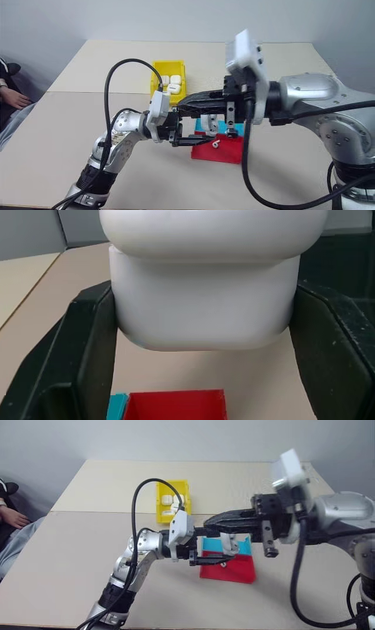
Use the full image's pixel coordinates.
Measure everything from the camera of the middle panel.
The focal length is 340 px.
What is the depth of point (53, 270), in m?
0.621
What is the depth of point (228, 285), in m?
0.083
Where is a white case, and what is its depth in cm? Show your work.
Location: (211, 268)
Edge pixels: (110, 258), (299, 258)
Size in pixels = 299 - 110 = 189 px
True size ~ 4.7 cm
Distance = focal length * true size / size in pixels = 340 * 4.7 / 189 = 8.5 cm
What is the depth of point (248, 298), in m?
0.084
